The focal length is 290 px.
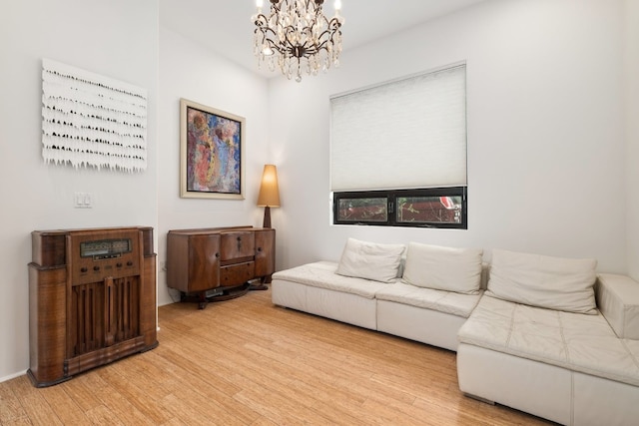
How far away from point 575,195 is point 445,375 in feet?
6.46

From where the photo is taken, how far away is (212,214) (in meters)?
3.99

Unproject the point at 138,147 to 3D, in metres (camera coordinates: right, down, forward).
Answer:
(-1.63, -0.59, 2.58)

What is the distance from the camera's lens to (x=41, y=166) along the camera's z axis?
211 centimetres

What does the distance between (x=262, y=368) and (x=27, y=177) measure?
2186 millimetres

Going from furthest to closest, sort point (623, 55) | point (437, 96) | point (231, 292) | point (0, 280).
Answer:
point (231, 292), point (437, 96), point (623, 55), point (0, 280)

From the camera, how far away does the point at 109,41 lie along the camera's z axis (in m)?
2.42

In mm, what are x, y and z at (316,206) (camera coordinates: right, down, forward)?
(-51, -103, 4219)

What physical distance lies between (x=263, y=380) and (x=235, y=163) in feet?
10.0

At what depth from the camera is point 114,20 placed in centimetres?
244

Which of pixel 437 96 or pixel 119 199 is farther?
pixel 437 96

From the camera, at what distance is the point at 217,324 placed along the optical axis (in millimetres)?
2928

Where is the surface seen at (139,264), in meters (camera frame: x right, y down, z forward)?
(-1.47, 0.42, 2.34)

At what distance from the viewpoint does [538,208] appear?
270 cm

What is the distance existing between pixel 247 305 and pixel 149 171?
6.13 feet

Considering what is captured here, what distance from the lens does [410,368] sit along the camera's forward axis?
2158 mm

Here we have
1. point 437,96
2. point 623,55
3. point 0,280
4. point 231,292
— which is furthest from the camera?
point 231,292

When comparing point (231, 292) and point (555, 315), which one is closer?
point (555, 315)

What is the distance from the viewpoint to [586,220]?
99.0 inches

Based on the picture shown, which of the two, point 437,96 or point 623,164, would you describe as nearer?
point 623,164

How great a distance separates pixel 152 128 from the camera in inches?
107

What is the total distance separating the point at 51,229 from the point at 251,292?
2.39 m

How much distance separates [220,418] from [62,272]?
1.46 m
